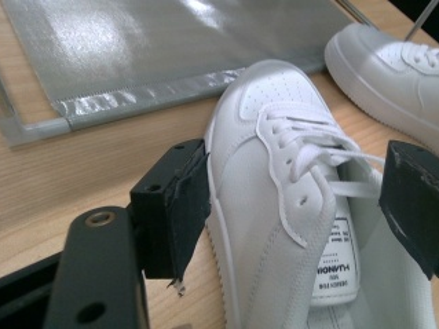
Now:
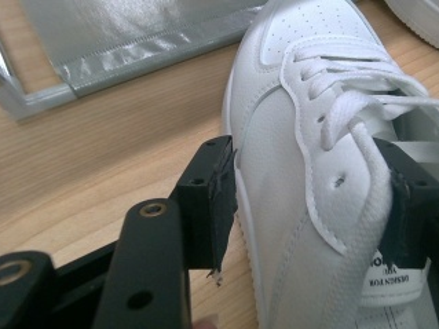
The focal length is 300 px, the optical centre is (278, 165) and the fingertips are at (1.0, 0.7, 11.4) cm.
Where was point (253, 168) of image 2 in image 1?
[232, 197]
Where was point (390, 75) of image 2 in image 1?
[335, 135]
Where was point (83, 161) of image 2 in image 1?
[72, 187]
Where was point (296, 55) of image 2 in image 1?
[268, 115]
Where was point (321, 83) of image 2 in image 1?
[288, 137]
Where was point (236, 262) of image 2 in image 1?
[207, 280]
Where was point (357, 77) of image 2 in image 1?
[312, 135]
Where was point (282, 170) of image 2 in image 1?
[257, 197]
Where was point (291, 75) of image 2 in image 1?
[264, 129]
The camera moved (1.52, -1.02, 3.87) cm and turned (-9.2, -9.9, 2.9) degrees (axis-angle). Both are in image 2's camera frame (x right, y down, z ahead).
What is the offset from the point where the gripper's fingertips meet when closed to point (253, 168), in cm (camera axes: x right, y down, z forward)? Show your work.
In image 1: (232, 197)
Lens distortion: small
Without the rotation = (232, 197) rotated by (9.2, 9.9, -2.9) degrees = (285, 149)
Parallax in x = 285 − 253 = 32 px
Pixels from centre = 285 − 278 = 7 px
Depth = (focal length × move right − pixels from centre × move ahead) / parallax = (300 × 1.52 − 7 × 3.87) / 32 = (456 − 27.09) / 32 = 428.91 / 32 = 13.4 cm
Right of the camera = (x − centre x) × depth / focal length = (253 − 278) × 13.4 / 300 = -1.1 cm
Down from the camera = (y − centre y) × depth / focal length = (168 − 165) × 13.4 / 300 = 0.1 cm
From the fingertips = (right, down, depth) − fingertips = (-1.1, 0.1, 13.4) − (1.0, 0.7, 11.4) = (-2.1, -0.6, 2.0) cm
Between the fingers? no
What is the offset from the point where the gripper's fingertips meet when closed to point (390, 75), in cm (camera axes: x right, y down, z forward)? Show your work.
In image 1: (335, 135)
Lens distortion: small
Without the rotation = (335, 135) rotated by (9.2, 9.9, -2.9) degrees = (391, 78)
Parallax in y = 78 − 75 = 3 px, too small to triangulate
Depth by eye ≈ 11.7 cm
Right of the camera = (x − centre x) × depth / focal length = (390 − 278) × 11.7 / 300 = 4.4 cm
Down from the camera = (y − centre y) × depth / focal length = (75 − 165) × 11.7 / 300 = -3.5 cm
From the fingertips = (right, down, depth) − fingertips = (4.4, -3.5, 11.7) − (1.0, 0.7, 11.4) = (3.4, -4.2, 0.3) cm
Between the fingers? no
